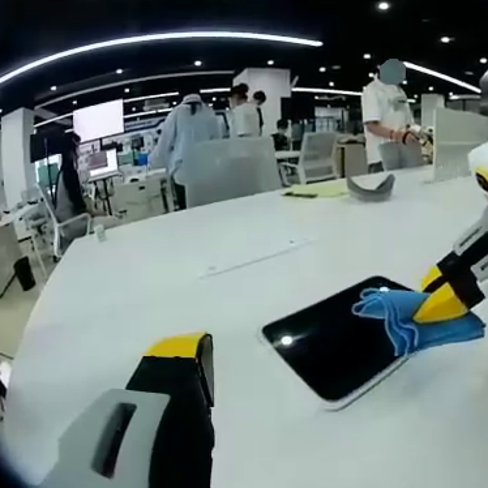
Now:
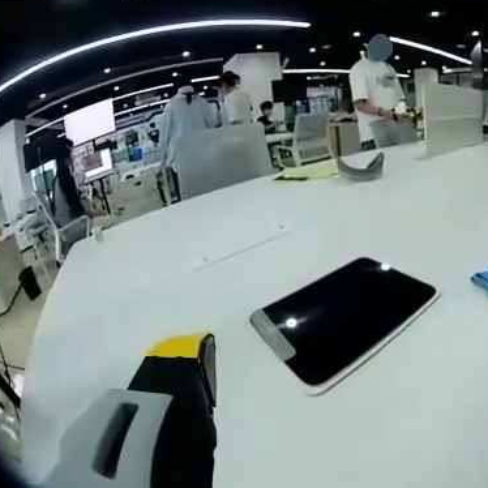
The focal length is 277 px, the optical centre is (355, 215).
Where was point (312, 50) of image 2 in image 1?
[322, 69]
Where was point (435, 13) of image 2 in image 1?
[445, 39]
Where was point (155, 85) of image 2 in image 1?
[166, 92]
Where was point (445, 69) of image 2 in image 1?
[452, 96]
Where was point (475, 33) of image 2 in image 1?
[483, 60]
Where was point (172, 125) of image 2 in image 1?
[176, 134]
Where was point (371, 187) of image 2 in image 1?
[380, 207]
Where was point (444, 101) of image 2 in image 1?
[451, 126]
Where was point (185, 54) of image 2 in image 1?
[198, 63]
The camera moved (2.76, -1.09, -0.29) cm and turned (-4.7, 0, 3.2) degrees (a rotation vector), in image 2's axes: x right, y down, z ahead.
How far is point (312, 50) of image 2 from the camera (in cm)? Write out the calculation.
Match in image 1: (322, 69)
Lens distortion: too large to triangulate
Depth: about 529.5 cm
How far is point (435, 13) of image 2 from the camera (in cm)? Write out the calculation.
Match in image 1: (445, 39)
Lens distortion: too large to triangulate
Depth: about 383.9 cm
